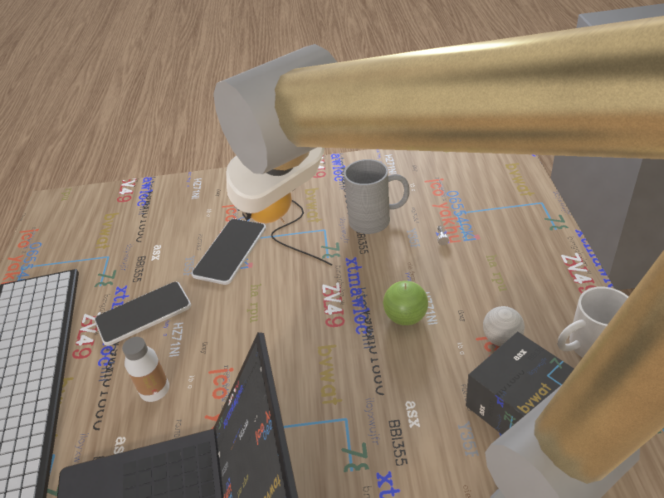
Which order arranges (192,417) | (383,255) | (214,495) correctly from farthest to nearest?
(383,255), (192,417), (214,495)

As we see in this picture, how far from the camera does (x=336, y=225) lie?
3.697 feet

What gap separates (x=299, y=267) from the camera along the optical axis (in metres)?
1.05

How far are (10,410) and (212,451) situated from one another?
305 mm

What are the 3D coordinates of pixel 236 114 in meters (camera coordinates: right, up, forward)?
(-0.085, 0.120, 0.562)

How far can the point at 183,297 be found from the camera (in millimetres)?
1016

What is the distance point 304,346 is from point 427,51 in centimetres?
58.5

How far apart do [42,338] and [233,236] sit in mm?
350

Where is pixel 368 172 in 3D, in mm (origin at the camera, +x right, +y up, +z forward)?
(65, 135, 1098)

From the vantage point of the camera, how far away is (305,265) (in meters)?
1.06

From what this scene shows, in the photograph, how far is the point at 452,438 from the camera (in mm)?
795

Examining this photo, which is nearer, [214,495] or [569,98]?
[569,98]

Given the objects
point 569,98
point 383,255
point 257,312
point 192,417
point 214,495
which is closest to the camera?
point 569,98

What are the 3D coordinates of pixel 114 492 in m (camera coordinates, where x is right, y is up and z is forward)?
(-0.267, -0.300, 0.771)

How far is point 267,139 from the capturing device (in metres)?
0.54

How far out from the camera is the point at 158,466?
791 mm

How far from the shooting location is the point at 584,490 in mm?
517

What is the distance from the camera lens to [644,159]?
5.240ft

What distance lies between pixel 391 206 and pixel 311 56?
56.0 cm

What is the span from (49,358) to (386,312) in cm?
50.7

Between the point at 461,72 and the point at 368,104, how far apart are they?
85 millimetres

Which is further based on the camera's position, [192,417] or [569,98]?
[192,417]
